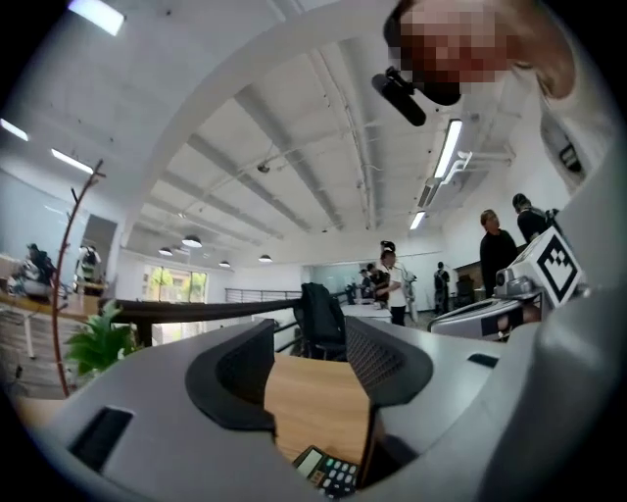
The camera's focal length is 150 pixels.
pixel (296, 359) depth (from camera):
0.6 meters
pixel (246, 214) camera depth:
5.0 meters
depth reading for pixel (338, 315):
1.4 meters
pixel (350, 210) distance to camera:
4.9 meters
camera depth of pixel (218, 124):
1.9 meters
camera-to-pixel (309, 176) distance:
3.4 meters
